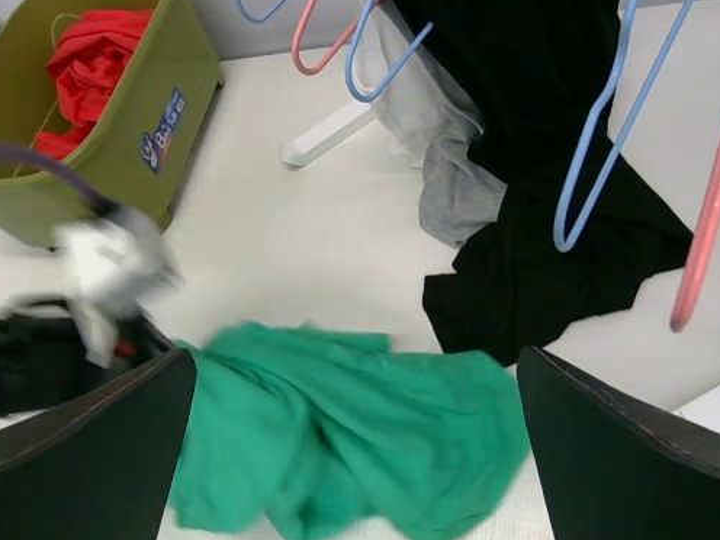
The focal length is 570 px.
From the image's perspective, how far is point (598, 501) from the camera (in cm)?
10.0

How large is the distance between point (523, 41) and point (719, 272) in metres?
0.268

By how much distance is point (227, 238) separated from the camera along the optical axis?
685 millimetres

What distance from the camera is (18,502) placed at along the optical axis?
7.4 centimetres

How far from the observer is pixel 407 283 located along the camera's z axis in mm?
578

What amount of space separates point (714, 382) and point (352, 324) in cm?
32.0

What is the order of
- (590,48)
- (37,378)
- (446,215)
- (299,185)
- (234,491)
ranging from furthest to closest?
(299,185)
(446,215)
(590,48)
(234,491)
(37,378)

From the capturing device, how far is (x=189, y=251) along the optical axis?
69.3 cm

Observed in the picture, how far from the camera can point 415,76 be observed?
0.551m

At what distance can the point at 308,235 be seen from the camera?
650mm

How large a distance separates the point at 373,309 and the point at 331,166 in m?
0.213

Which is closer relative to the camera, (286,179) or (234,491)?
(234,491)

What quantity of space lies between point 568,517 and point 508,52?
0.372 m

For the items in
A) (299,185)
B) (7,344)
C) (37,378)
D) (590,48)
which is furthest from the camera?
(299,185)

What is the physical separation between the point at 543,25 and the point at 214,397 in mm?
365

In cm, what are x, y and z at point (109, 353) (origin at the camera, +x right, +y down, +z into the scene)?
(-14.0, 4.7, 31.4)

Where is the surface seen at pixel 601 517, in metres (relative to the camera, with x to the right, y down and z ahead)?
(0.043, 0.044, 0.099)

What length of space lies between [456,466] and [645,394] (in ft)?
0.555

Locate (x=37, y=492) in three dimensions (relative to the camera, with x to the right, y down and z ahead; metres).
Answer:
(-0.046, 0.032, 0.078)

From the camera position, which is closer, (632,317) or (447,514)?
(447,514)

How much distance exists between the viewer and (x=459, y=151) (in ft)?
1.929

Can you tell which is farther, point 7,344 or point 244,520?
point 244,520

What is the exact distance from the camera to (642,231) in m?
0.511
